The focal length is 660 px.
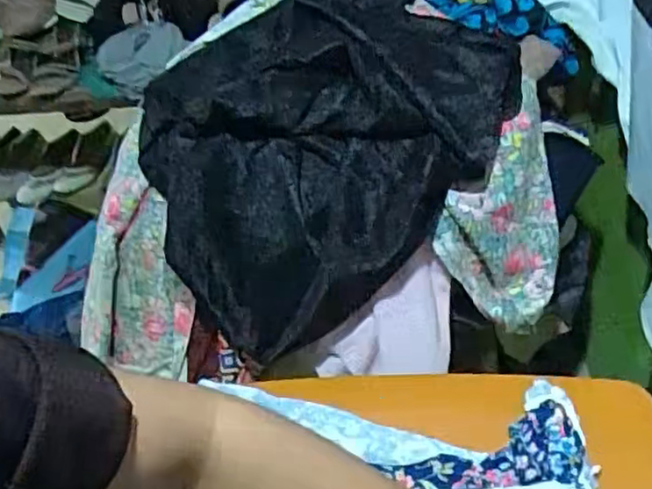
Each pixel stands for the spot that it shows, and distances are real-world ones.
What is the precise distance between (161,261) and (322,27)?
1.208 feet

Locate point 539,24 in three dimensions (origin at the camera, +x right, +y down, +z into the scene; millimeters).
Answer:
(292, -301, 873)

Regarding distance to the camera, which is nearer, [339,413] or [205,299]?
[339,413]

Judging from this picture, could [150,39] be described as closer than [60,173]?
Yes

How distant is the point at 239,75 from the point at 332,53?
0.427 ft

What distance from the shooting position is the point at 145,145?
2.841 ft

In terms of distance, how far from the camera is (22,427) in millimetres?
279

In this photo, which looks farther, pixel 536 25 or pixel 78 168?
pixel 78 168

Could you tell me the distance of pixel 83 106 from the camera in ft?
4.400

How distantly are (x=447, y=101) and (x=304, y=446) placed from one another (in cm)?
47.1

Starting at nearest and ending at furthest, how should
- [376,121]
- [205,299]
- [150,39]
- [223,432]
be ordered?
[223,432]
[376,121]
[205,299]
[150,39]

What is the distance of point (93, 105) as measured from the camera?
1.336 meters

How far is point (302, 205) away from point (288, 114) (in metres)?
0.113

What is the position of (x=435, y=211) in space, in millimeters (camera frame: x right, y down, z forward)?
(131, -40, 775)

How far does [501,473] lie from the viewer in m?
0.568

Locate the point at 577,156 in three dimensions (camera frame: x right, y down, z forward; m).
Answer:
(0.371, -0.129, 0.945)

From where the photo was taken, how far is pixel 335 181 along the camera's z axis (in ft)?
2.556

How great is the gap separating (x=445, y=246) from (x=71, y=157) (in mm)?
1225

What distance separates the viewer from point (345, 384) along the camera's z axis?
2.225ft

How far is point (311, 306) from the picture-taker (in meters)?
0.810

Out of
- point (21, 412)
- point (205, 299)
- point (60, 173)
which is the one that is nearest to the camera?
point (21, 412)

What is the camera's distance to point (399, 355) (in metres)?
0.849

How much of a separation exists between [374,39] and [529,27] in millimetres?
240
